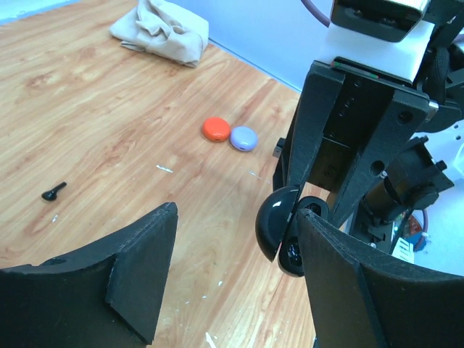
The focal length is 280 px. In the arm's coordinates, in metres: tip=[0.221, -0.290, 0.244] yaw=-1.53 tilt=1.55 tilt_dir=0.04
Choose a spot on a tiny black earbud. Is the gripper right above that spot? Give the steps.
Tiny black earbud: at (48, 196)
Spot straight below the gripper: (182, 314)
Gap right in the picture ≈ -0.186 m
Gap up in the picture ≈ 0.114 m
Picture right, in the arm's axes = (cos(yaw), sin(yaw)) = (cos(-1.53), sin(-1.53)) = (0.041, -0.999)
Picture up, in the arm's axes = (-sin(yaw), cos(yaw)) = (0.999, 0.041)
Move = gap right × picture right + gap up × picture up = -0.186 × (0.041, -0.999) + 0.114 × (0.999, 0.041) = (0.106, 0.190) m
Goal = tip + move = (0.221, -0.290) + (0.106, 0.190) = (0.327, -0.100) m
Distance to move = √(0.106² + 0.190²) = 0.218 m
Lined up (within 0.02 m)? 0.218 ≥ 0.02, so no
